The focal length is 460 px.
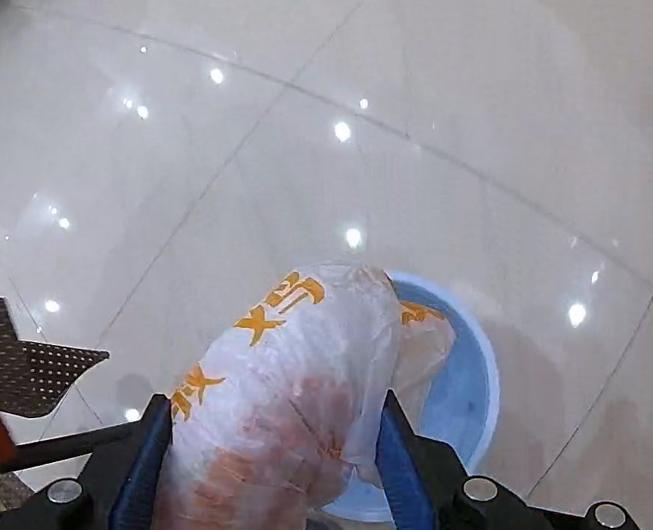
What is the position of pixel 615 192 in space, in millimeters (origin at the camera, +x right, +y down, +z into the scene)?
(469, -120, 632)

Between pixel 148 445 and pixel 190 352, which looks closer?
pixel 148 445

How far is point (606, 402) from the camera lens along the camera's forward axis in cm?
54.9

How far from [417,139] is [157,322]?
1.897ft

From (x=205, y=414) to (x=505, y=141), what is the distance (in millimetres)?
742

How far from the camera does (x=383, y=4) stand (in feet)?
2.95

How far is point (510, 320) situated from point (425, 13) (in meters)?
0.65

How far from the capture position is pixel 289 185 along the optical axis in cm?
82.0

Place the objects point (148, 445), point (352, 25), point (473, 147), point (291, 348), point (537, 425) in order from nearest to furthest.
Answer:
point (148, 445) → point (291, 348) → point (537, 425) → point (473, 147) → point (352, 25)

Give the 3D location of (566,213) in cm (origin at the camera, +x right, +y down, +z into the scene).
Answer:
(37.8, -8.3, 65.0)

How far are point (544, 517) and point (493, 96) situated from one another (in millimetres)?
806

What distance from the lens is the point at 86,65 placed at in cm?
122.7

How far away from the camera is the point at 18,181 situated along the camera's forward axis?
3.792 feet

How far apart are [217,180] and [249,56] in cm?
32.7

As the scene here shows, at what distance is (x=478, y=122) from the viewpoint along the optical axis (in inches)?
29.25

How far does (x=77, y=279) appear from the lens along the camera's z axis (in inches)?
36.63

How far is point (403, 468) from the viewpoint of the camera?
0.09m

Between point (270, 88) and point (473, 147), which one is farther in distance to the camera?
point (270, 88)

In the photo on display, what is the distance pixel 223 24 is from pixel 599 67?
88.1 cm

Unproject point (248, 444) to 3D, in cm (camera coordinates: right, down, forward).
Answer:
(-1.7, 4.0, 9.7)

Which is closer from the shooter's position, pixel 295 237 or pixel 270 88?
pixel 295 237

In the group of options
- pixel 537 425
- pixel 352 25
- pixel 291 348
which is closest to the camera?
pixel 291 348

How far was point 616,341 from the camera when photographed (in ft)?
1.87
